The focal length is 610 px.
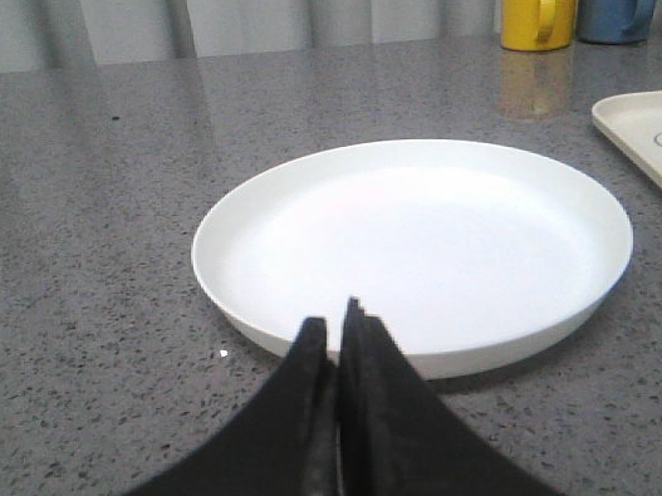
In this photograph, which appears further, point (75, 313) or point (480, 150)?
point (480, 150)

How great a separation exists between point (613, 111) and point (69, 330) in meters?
0.347

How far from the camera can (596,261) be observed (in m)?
0.249

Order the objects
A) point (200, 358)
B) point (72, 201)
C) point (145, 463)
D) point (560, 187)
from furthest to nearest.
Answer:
1. point (72, 201)
2. point (560, 187)
3. point (200, 358)
4. point (145, 463)

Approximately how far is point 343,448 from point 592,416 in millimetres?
116

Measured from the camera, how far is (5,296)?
0.938ft

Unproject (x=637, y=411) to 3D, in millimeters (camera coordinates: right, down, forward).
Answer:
(93, 50, 189)

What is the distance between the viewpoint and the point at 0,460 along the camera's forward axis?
20.0 cm

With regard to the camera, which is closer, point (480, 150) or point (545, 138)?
point (480, 150)

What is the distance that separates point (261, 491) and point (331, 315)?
0.182m

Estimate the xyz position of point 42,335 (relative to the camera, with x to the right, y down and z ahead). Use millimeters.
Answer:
(-117, 35, 256)

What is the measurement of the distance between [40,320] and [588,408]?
216 mm

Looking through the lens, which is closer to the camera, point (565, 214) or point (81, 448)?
point (81, 448)

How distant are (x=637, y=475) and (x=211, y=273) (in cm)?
16.7

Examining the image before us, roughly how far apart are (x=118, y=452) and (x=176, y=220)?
163 millimetres

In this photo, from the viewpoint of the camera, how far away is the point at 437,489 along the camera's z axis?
0.065 metres

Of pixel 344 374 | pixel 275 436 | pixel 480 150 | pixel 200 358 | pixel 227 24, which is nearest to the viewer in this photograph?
pixel 275 436

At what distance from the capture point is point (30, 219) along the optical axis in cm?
35.7

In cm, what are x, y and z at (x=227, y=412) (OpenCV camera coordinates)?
(-3.4, 5.4, 20.7)

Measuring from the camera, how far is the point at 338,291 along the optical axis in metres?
0.260

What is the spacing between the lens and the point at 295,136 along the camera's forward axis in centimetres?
44.1

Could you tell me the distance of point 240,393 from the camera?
0.214 metres

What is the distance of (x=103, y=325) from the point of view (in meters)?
0.258
